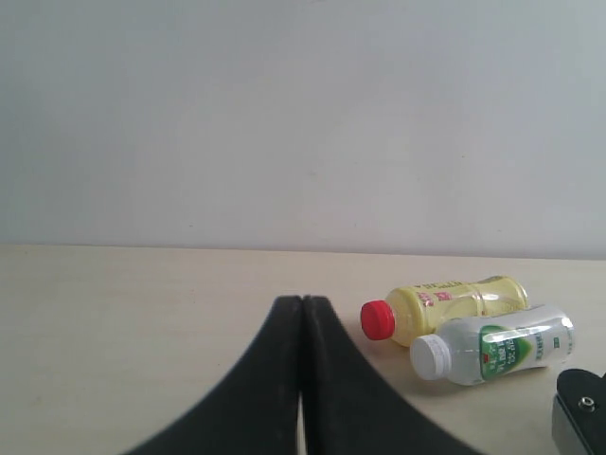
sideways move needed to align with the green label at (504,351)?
That's 7.5 in to the right.
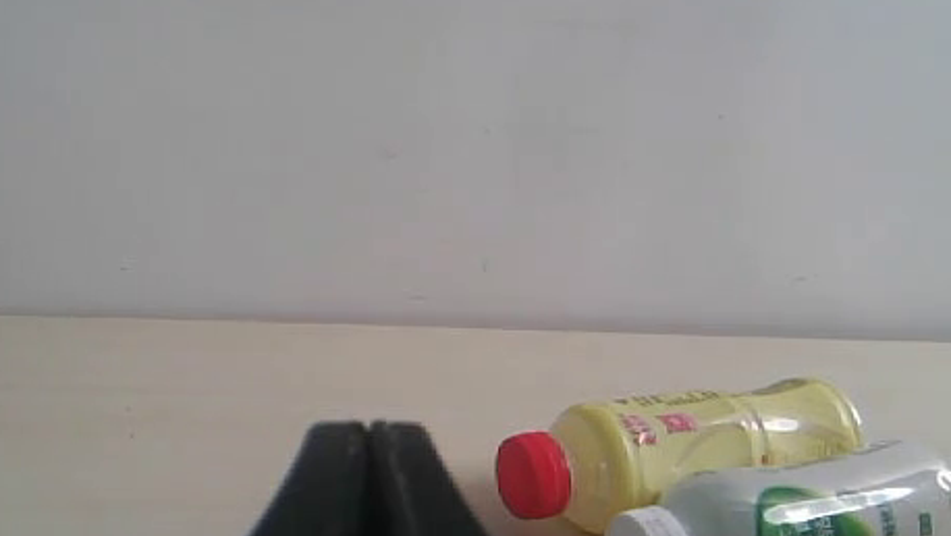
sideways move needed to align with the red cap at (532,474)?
That's 3.1 in to the right.
